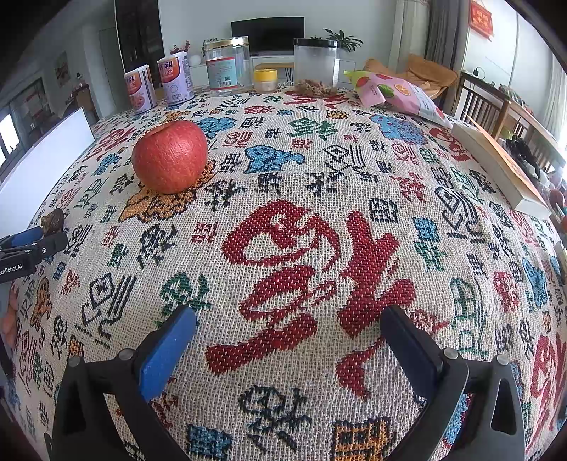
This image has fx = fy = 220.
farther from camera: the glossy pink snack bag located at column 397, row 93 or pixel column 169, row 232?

the glossy pink snack bag located at column 397, row 93

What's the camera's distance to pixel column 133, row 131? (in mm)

about 289 millimeters

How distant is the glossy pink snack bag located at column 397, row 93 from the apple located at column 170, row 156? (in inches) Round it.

about 14 inches

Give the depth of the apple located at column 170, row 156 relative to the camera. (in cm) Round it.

about 14 centimeters

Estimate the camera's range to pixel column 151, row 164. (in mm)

about 135 millimeters

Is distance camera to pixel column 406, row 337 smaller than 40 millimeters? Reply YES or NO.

NO

